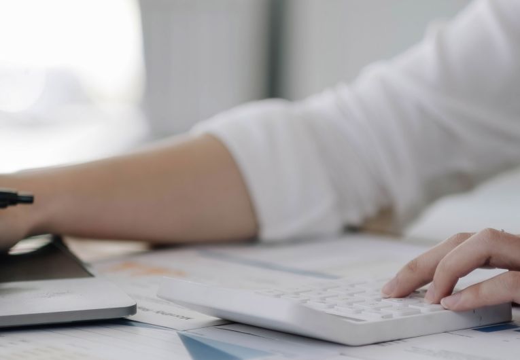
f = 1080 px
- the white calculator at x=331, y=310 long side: 20.0 cm
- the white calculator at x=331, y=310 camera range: 61.0 cm
